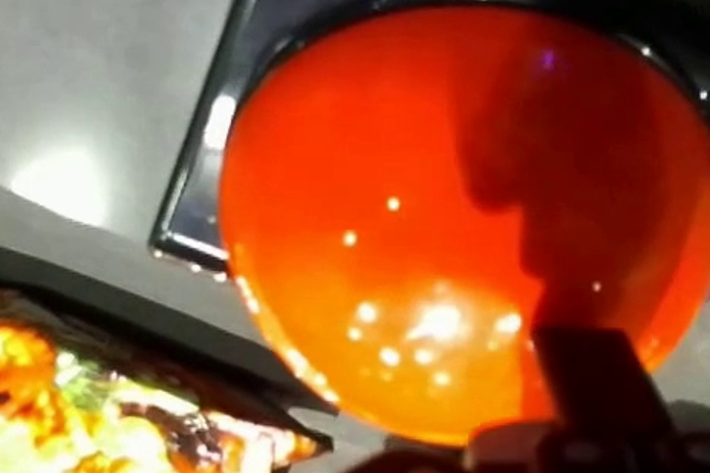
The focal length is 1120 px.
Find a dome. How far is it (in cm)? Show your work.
Location: (383, 198)
Opposite edges: (252, 316), (691, 102)
Size in pixels = √((691 − 252)² + (316 − 102)²) = 488 px
Physical size ≈ 8.2 cm
Depth = focal length × physical size / size in pixels = 1120 × 8.2 / 488 = 18.8 cm
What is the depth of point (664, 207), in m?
0.180
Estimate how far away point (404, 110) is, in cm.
17.4
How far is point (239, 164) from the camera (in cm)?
19.2
